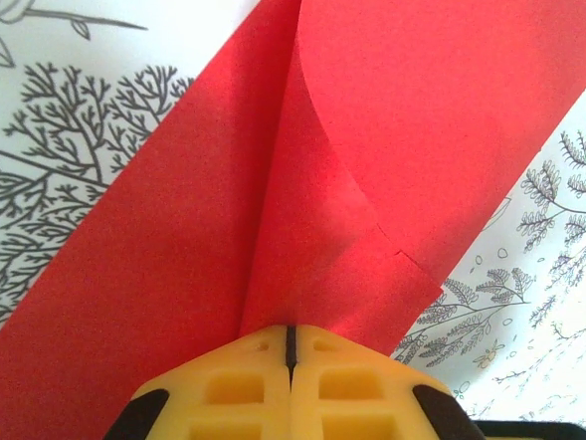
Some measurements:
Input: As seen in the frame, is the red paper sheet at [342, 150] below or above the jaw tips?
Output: above
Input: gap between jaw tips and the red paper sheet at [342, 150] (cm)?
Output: 4.8cm
